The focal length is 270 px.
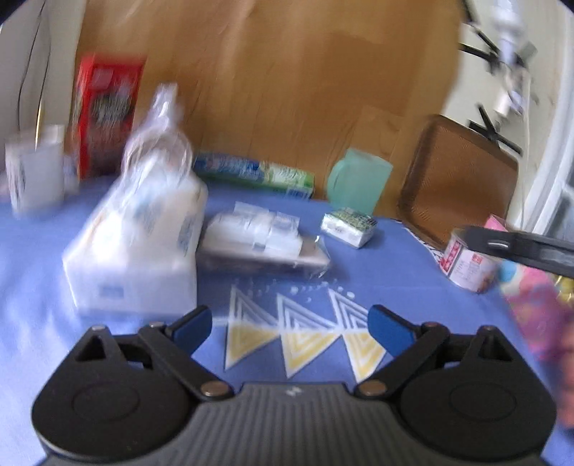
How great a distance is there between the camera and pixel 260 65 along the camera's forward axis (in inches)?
15.00

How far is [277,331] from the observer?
177mm

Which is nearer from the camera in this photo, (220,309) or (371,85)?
(220,309)

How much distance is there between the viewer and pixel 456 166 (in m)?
0.47

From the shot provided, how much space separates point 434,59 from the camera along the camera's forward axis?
374 mm

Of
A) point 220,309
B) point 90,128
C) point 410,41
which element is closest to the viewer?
point 220,309

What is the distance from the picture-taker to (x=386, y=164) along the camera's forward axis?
40.0 cm

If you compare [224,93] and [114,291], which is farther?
[224,93]

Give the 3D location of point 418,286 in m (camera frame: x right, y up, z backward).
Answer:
(0.138, -0.045, -0.271)

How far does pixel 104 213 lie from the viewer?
0.16 metres

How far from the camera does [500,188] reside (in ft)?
1.65

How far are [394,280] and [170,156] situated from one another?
11.82 inches

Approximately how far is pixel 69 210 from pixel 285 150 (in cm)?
36.9

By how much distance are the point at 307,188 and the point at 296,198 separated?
0.03 m

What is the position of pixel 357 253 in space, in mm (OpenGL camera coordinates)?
(75, -9, -305)

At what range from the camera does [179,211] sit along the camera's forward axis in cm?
18.8

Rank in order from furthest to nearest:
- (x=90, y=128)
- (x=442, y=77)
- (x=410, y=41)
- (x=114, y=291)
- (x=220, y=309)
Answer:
(x=442, y=77)
(x=410, y=41)
(x=90, y=128)
(x=220, y=309)
(x=114, y=291)

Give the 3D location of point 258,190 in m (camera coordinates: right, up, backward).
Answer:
(-0.056, 0.089, -0.416)

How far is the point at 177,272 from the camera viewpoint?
14.1 centimetres

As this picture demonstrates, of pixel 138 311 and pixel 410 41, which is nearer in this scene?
pixel 138 311

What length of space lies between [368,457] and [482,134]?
669mm

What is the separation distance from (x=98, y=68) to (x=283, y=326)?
1.245 ft

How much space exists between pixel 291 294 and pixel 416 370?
0.15 meters
